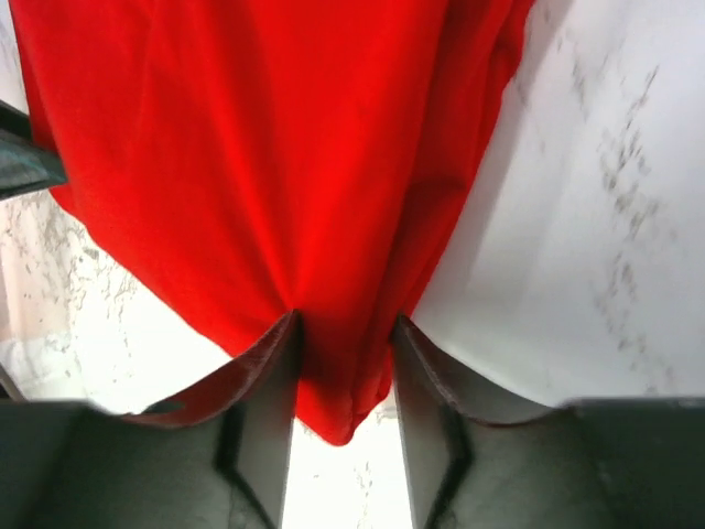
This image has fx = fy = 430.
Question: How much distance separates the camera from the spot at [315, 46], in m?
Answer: Approximately 0.141 meters.

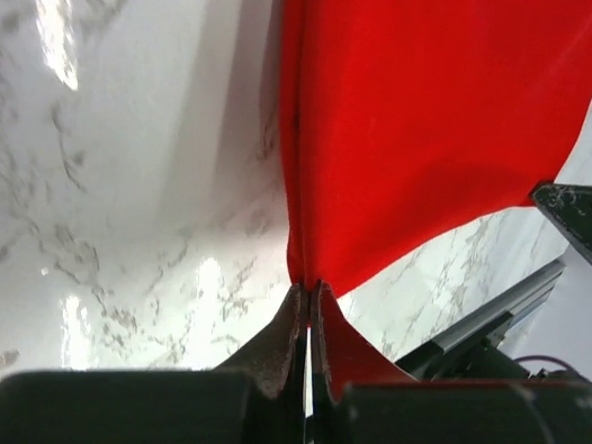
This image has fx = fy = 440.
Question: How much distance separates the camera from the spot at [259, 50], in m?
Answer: Approximately 0.136 meters.

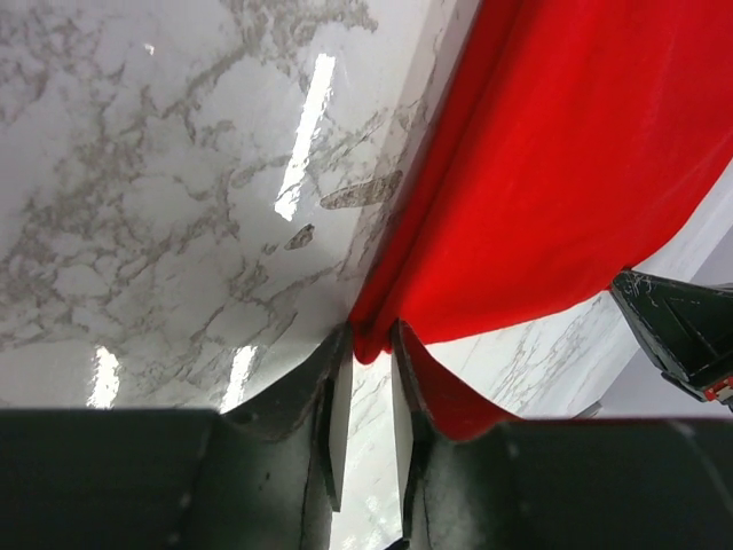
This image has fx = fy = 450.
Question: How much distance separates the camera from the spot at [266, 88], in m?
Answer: Approximately 0.089 meters.

